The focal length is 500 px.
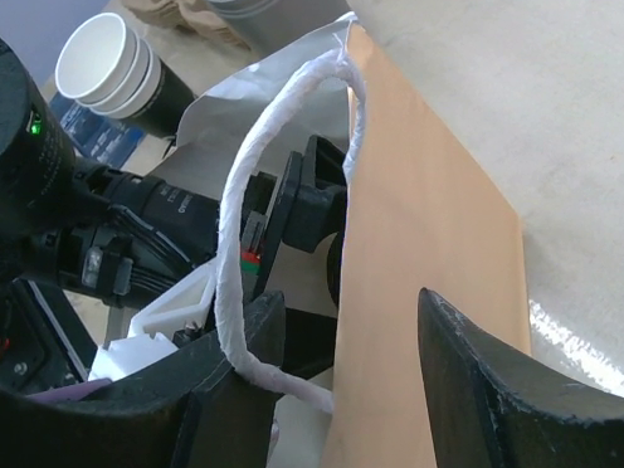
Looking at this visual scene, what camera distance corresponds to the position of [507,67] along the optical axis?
45.1cm

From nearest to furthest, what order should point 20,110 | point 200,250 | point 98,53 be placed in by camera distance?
1. point 20,110
2. point 200,250
3. point 98,53

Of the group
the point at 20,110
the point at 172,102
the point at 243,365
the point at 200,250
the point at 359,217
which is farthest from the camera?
the point at 172,102

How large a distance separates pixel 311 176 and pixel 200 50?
0.519 meters

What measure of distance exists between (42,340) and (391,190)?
0.568 m

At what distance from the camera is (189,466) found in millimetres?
68

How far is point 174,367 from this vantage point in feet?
0.291

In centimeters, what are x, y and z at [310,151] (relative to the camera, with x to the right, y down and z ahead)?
(-0.1, -3.5, 21.1)

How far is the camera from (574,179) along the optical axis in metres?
0.400

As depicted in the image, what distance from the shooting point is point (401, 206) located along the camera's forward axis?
0.199 m

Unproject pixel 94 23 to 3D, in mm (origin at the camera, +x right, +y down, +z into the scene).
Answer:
(-210, -205, 497)

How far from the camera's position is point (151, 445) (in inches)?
2.21

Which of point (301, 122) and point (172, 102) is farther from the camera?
point (172, 102)

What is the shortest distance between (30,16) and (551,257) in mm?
746

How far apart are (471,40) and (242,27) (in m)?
0.219

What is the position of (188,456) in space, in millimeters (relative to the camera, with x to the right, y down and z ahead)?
(-17, 30, 68)

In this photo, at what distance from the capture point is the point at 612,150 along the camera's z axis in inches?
15.43

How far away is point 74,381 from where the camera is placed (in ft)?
1.889

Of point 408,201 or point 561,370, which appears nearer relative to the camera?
point 408,201

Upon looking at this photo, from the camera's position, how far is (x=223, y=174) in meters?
0.254

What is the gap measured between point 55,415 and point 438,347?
8.4cm

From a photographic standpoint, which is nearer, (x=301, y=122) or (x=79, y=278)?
(x=79, y=278)

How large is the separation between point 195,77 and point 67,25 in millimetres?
274
